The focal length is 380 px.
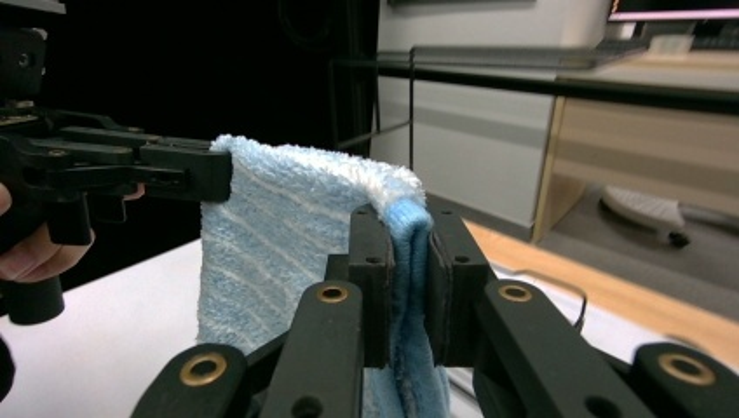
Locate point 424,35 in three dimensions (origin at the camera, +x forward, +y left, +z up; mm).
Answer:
(1546, -228, 708)

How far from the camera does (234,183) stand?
0.18 metres

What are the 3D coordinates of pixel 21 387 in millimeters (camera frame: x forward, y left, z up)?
(349, 321, -166)

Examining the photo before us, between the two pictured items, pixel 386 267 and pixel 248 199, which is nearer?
pixel 386 267

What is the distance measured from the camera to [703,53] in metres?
1.12

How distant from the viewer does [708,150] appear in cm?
109.9

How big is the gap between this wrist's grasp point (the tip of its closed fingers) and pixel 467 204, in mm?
1676

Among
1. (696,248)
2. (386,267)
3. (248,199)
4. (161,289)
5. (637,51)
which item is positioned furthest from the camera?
(696,248)

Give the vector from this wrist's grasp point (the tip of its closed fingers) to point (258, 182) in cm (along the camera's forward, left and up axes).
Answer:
(5.6, 5.8, 1.8)

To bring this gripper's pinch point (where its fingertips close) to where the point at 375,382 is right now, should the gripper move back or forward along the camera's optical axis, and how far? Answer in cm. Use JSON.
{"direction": "back", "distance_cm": 2.1}

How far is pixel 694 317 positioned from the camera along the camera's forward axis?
1.345 feet

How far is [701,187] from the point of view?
1.14m

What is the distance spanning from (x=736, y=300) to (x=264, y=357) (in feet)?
5.59

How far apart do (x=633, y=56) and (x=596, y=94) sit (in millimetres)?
371

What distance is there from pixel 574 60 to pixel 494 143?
421mm

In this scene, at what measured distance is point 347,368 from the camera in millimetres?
51

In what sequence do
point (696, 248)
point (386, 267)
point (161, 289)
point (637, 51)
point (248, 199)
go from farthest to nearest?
point (696, 248)
point (637, 51)
point (161, 289)
point (248, 199)
point (386, 267)

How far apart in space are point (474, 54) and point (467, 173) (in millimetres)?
493

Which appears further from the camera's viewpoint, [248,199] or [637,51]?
[637,51]

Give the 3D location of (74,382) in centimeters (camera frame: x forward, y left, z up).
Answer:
(35.1, 27.5, -16.3)

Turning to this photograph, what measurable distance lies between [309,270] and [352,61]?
4.864 feet

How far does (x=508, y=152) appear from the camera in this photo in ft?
4.92

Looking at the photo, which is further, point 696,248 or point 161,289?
point 696,248

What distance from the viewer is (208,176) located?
0.17m

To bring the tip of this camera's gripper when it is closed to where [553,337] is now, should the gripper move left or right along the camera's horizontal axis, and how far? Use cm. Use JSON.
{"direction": "right", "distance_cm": 1.9}

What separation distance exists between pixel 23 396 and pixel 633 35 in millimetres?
1951

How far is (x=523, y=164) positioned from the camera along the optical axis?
1.47 metres
